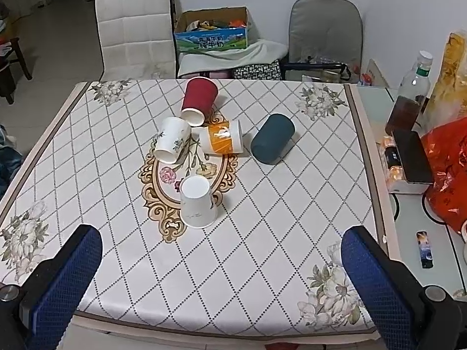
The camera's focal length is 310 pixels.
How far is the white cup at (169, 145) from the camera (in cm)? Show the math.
True size ≈ 11.6 cm
Edge pixels: (164, 163), (179, 118)
Size in the image = √((179 − 164)² + (163 − 118)²) = 47 px
Depth = focal length × true size / size in the image = 310 × 11.6 / 47 = 76.5 cm
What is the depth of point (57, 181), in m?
0.678
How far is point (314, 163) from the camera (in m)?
0.705
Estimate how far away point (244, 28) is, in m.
1.349
